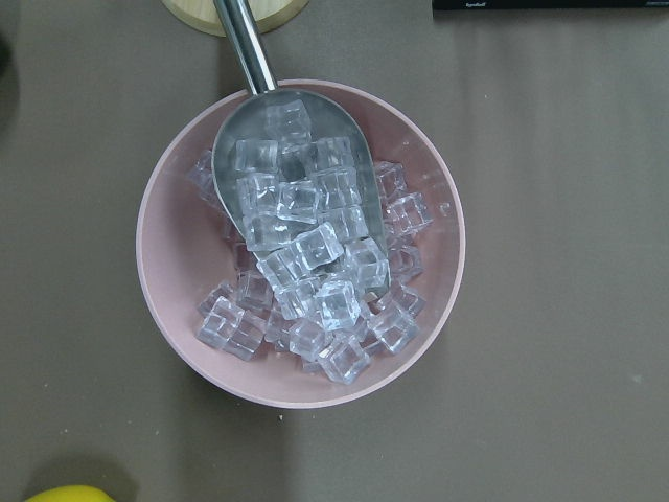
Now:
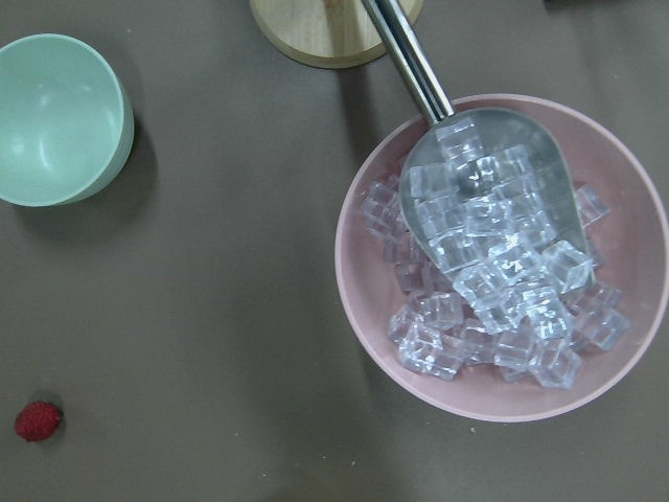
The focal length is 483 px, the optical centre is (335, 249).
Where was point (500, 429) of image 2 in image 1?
[309, 420]
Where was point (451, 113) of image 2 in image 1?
[271, 89]
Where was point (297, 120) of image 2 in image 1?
[169, 80]
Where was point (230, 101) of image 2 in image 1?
[105, 48]
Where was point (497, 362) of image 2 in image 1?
[292, 349]
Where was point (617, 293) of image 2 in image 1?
[421, 301]
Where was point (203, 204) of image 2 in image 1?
[57, 146]
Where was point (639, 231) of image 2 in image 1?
[448, 244]
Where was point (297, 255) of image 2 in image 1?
hidden
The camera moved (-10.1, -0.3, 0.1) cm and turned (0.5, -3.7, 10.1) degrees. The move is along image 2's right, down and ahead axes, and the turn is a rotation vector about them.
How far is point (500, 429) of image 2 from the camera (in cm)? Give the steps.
In image 1: (309, 420)
Lens distortion: small
With the camera's turn undone = (309, 420) rotated by (-0.5, 3.7, -10.1) degrees = (371, 424)
Disparity in x = 371 - 500 = -129 px
Pixels from centre = 371 - 335 = 36 px
Depth = (focal length · move right - pixels from centre · move ahead) / disparity = (483 · (-10.1) - 36 · 0.1) / (-129) = (-4878.3 - 3.6) / (-129) = -4881.9 / (-129) = 37.8 cm
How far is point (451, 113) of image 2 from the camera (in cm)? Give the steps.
In image 1: (271, 89)
Lens distortion: small
With the camera's turn undone = (271, 89) rotated by (-0.5, 3.7, -10.1) degrees = (276, 106)
Disparity in x = 276 - 451 = -175 px
Pixels from centre = 276 - 335 = -59 px
Depth = (focal length · move right - pixels from centre · move ahead) / disparity = (483 · (-10.1) - (-59) · 0.1) / (-175) = (-4878.3 - (-5.9)) / (-175) = -4872.4 / (-175) = 27.8 cm
